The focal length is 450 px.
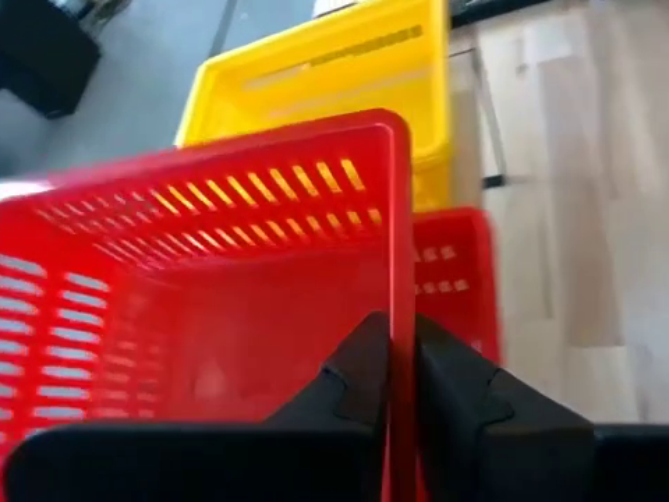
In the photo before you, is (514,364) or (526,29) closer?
(514,364)

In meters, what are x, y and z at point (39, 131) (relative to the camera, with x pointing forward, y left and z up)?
(2.971, 1.868, 0.756)

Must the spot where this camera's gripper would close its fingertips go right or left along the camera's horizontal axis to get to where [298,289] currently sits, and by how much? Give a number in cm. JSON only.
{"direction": "left", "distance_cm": 3.1}

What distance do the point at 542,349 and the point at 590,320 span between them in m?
0.040

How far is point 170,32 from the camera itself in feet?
9.255

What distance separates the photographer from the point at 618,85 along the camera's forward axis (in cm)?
39.5

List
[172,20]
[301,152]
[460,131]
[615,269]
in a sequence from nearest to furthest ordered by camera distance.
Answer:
1. [301,152]
2. [615,269]
3. [460,131]
4. [172,20]

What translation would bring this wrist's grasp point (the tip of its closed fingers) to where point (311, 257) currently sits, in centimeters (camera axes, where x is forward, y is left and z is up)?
(7.9, 2.6, 1.7)

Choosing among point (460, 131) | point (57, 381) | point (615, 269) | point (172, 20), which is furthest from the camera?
point (172, 20)

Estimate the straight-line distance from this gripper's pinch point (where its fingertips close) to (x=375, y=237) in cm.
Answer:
7.0

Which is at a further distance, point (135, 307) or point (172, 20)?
point (172, 20)

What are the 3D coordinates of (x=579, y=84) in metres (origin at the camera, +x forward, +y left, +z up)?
(0.414, -0.233, 0.159)

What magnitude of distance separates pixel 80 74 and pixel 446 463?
344.4 centimetres

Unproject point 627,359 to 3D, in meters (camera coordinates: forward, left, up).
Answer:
(0.297, -0.203, -0.075)

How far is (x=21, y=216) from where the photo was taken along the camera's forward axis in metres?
0.181

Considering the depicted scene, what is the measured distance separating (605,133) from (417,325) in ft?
1.246

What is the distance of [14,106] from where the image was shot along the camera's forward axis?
126.45 inches

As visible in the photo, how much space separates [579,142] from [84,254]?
15.23 inches

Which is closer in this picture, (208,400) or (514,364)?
(208,400)

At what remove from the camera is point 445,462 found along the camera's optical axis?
0.232ft

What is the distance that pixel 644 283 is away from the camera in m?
0.313

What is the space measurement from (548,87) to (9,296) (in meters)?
0.453

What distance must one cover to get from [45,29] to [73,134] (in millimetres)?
638

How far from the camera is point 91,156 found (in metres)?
2.530

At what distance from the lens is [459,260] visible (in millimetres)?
172

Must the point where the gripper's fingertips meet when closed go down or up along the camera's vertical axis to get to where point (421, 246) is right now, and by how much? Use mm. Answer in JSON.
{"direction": "up", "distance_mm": 22}

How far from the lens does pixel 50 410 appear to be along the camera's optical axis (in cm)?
18.8
